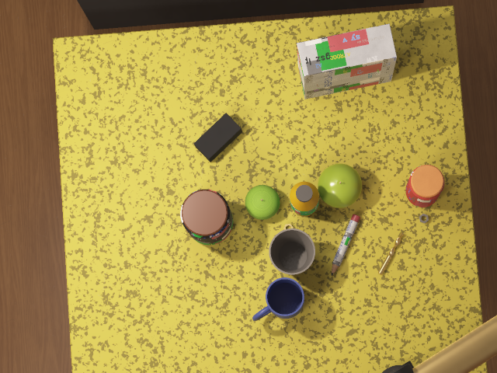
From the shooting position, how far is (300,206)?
294.4 centimetres

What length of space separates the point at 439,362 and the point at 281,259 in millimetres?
670

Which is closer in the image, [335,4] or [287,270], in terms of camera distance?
[287,270]

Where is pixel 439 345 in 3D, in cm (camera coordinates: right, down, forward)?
(35.3, 29.4, 300.6)

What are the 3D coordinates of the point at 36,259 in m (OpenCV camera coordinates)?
(-0.500, 0.173, 3.824)

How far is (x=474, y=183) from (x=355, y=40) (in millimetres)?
1034

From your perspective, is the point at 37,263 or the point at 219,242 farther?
the point at 37,263

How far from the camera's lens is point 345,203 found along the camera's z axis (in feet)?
9.818

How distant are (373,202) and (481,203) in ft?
2.672

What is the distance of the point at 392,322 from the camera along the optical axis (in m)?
3.015

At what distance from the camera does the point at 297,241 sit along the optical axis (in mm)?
3029

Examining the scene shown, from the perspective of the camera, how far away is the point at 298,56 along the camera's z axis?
2.926m

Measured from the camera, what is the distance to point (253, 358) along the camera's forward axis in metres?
3.017

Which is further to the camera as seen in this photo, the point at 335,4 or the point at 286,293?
the point at 335,4

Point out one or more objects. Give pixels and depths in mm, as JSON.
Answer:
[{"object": "cup", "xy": [292, 251], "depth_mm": 3036}, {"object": "jar", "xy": [206, 217], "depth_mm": 2905}]

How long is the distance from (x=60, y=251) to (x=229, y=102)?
35.50 inches

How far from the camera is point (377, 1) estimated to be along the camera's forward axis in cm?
381.8

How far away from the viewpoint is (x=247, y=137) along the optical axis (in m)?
3.072
